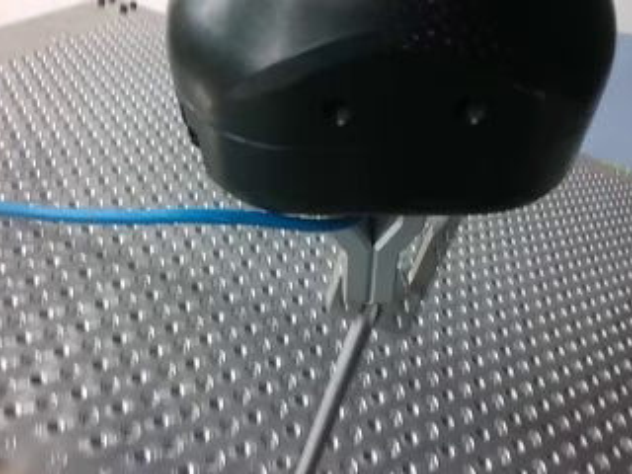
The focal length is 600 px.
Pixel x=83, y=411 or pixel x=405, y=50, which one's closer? Pixel x=405, y=50.
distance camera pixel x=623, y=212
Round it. 66 cm.
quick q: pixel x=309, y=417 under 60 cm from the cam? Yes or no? Yes.
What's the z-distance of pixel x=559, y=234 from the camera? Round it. 57 cm.
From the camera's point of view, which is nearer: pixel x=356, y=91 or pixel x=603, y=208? Pixel x=356, y=91.
